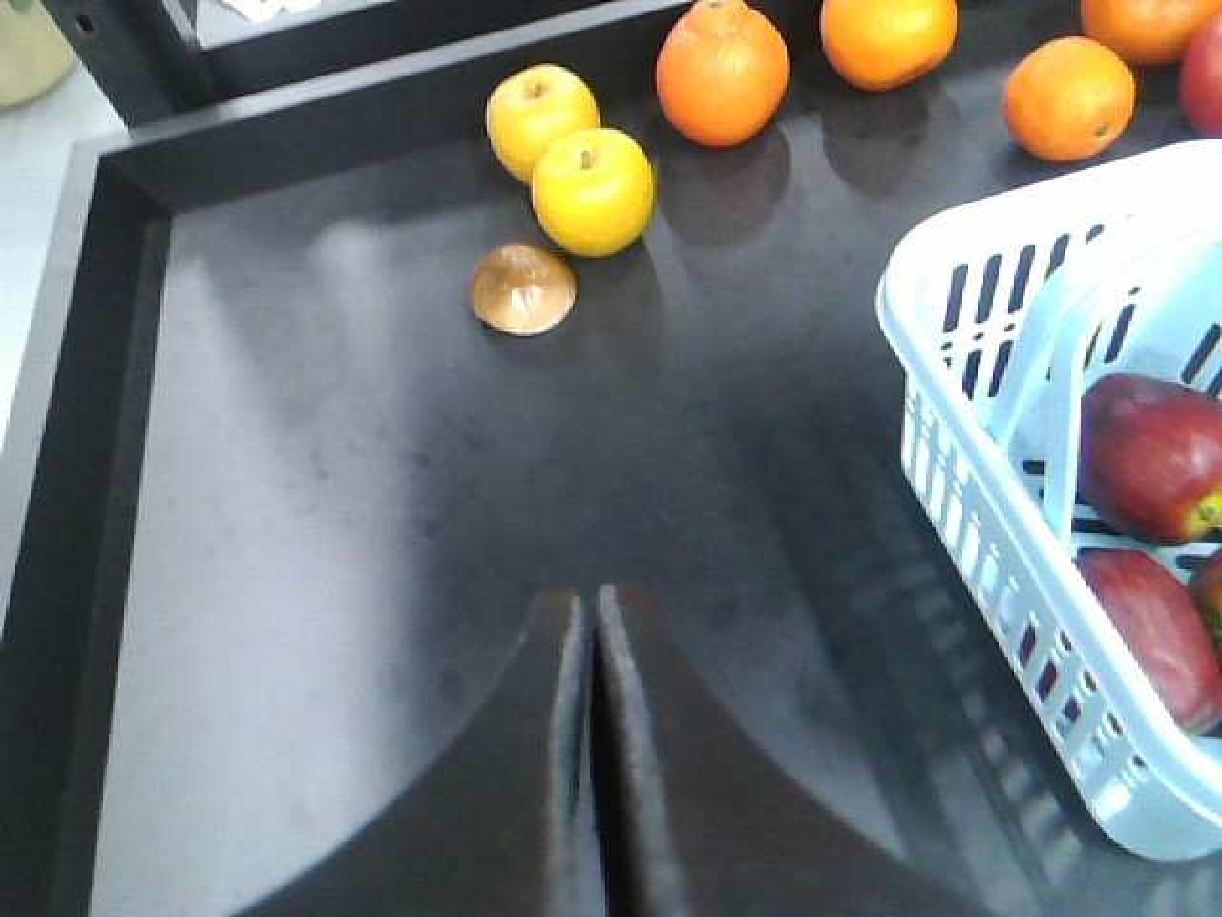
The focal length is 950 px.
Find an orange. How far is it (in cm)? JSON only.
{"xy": [722, 58], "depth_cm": 63.5}
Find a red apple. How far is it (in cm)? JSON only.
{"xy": [1148, 602], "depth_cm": 38.5}
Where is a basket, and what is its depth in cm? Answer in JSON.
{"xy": [1007, 249], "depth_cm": 42.9}
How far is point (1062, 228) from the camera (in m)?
0.428
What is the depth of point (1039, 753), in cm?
42.5
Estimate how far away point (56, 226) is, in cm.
64.7
